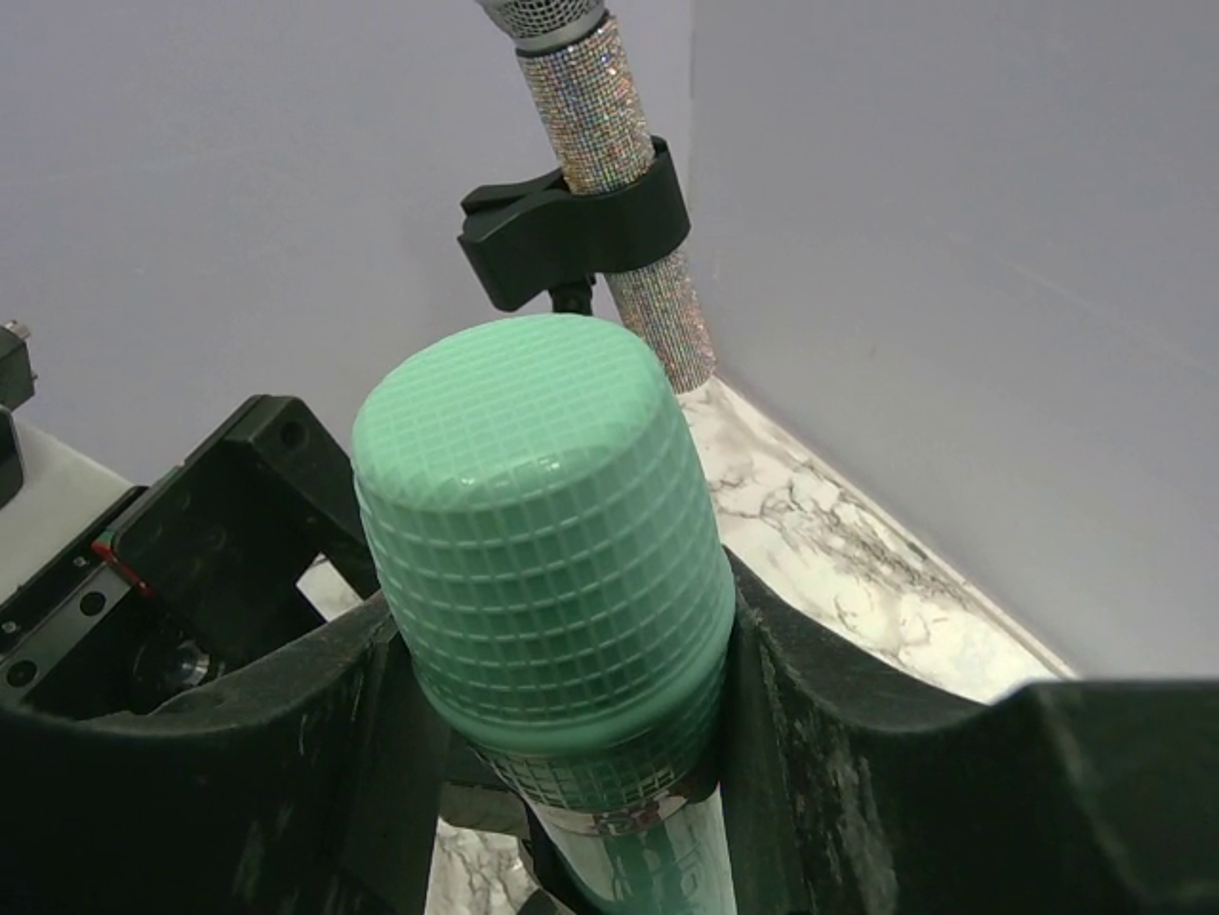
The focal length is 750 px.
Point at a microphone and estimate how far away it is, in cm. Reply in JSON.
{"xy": [557, 576], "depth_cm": 8.2}
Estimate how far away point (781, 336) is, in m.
0.630
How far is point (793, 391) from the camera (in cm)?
65.1
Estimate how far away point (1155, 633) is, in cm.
45.2
